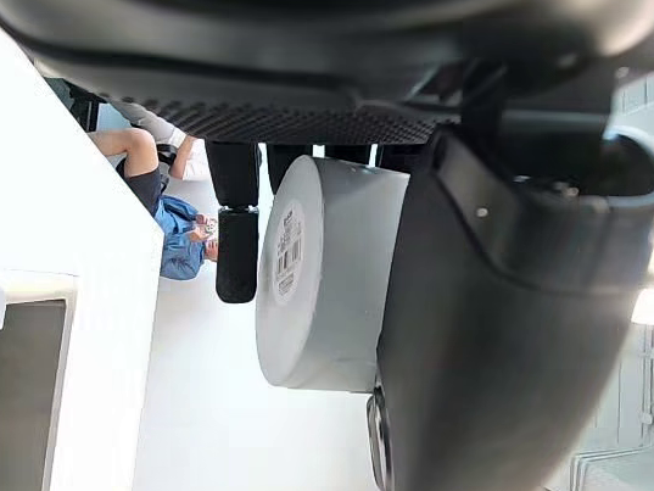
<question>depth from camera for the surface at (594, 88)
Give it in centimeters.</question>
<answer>4.5 cm.</answer>
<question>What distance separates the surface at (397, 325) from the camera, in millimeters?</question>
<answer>63 mm.</answer>
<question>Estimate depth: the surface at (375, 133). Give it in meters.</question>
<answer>0.076 m.</answer>
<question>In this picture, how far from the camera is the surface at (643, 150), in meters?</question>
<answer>0.046 m.</answer>
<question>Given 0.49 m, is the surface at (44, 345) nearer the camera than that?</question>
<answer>Yes.</answer>
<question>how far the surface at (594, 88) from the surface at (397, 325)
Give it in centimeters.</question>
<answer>4.3 cm.</answer>
